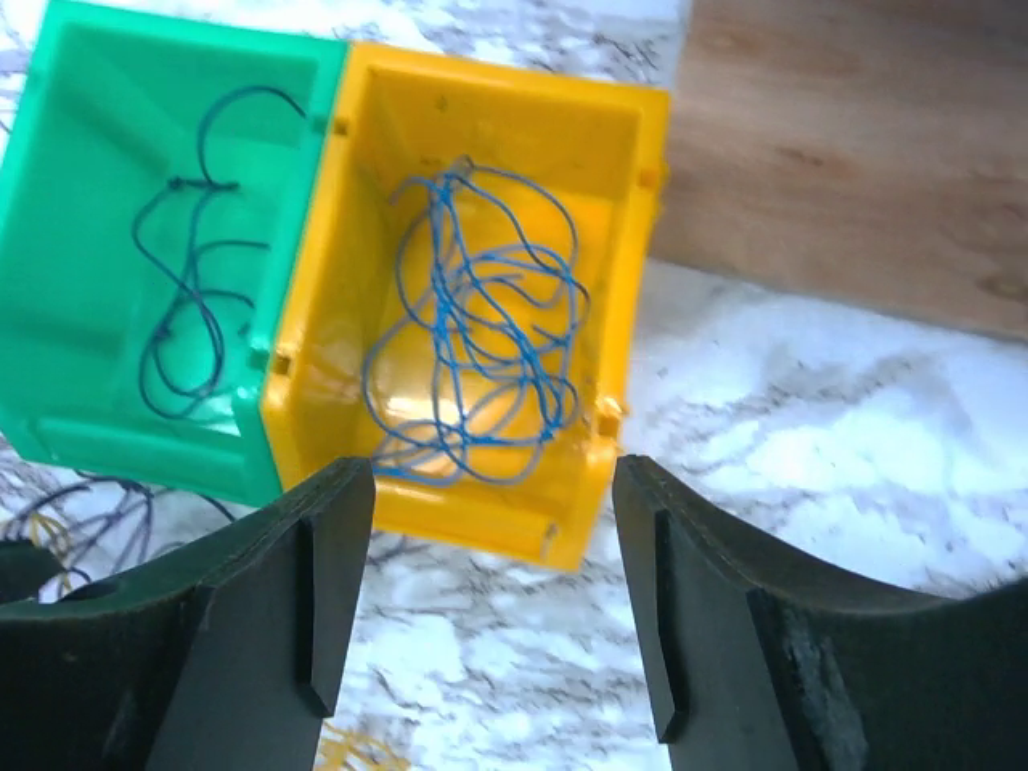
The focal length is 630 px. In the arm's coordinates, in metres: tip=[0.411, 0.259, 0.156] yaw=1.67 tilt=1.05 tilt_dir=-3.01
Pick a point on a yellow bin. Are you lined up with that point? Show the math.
Yellow bin: pixel (412, 111)
Spot straight below the gripper: (522, 485)
Gap right in the image: about -0.039 m
Gap up in the image: about 0.148 m
Image right, in the arm's axes = (cos(yaw), sin(yaw)) = (cos(1.67), sin(1.67)) = (-0.099, 0.995)
Image up, in the arm's axes = (-sin(yaw), cos(yaw)) = (-0.995, -0.099)
Move = gap right * image right + gap up * image up = -0.039 * (-0.099, 0.995) + 0.148 * (-0.995, -0.099) = (-0.143, -0.053) m
Target = tip + move = (0.411, 0.259) + (-0.143, -0.053) = (0.268, 0.206) m
Distance to move = sqrt((-0.143)^2 + (-0.053)^2) = 0.153 m
Lined up (within 0.02 m)? 0.153 >= 0.02, so no
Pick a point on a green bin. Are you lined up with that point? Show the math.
Green bin: pixel (137, 354)
Spot straight below the gripper: (522, 485)
Gap right in the image: about -0.183 m
Gap up in the image: about 0.064 m
Image right, in the arm's axes = (cos(yaw), sin(yaw)) = (cos(1.67), sin(1.67)) = (-0.099, 0.995)
Image up, in the arm's axes = (-sin(yaw), cos(yaw)) = (-0.995, -0.099)
Move = gap right * image right + gap up * image up = -0.183 * (-0.099, 0.995) + 0.064 * (-0.995, -0.099) = (-0.046, -0.188) m
Target = tip + move = (0.411, 0.259) + (-0.046, -0.188) = (0.365, 0.071) m
Distance to move = sqrt((-0.046)^2 + (-0.188)^2) = 0.194 m
Lined up (within 0.02 m)? 0.194 >= 0.02, so no
